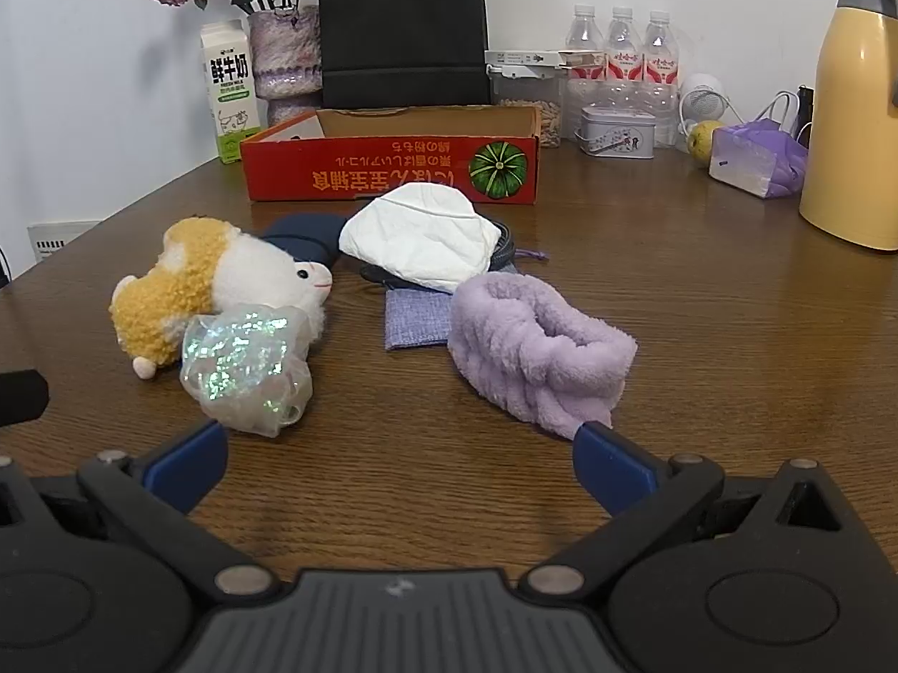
the bag at [402, 11] observed depth (cm) ... 69
the fluffy lilac headband distance from viewpoint (cm) ... 21
the fluffy lilac headband span across (cm) ... 6
